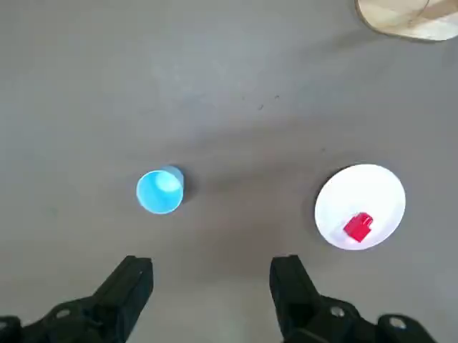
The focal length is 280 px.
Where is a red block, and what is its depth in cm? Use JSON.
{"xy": [358, 226], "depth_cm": 55.7}
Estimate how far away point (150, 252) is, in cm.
58.1
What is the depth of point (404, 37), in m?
0.484
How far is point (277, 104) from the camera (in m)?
0.509
